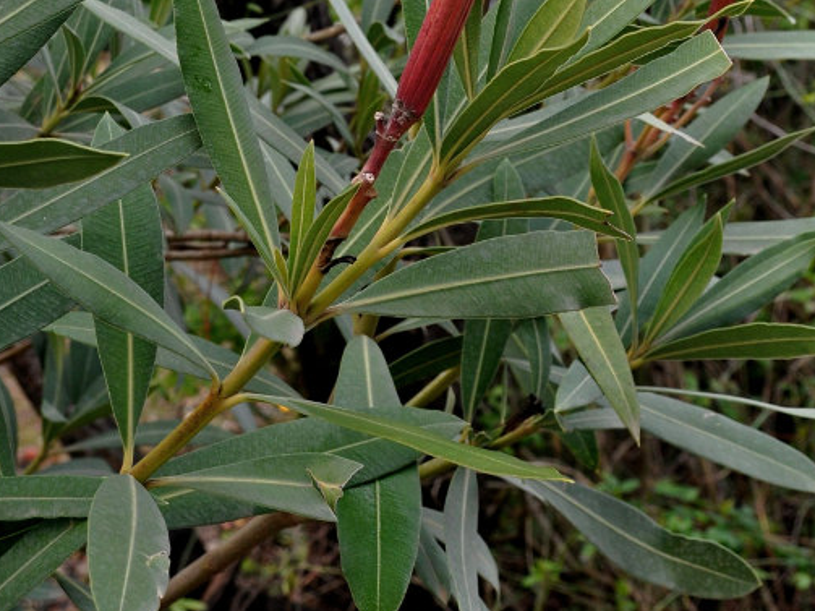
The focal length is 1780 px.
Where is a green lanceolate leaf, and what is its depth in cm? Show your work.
Position in the image: (145, 269)
Edges: (106, 120), (125, 467)
Apparent span = √((125 − 106)² + (467 − 120)²) = 348 px
Real span ≈ 9.5 cm
Depth = focal length × real span / apparent span = 1780 × 9.5 / 348 = 48.6 cm
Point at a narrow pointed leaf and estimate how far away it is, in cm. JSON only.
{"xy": [221, 101], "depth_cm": 47.1}
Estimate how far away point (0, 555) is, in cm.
47.9
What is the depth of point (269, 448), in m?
0.465
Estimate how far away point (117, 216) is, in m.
0.487
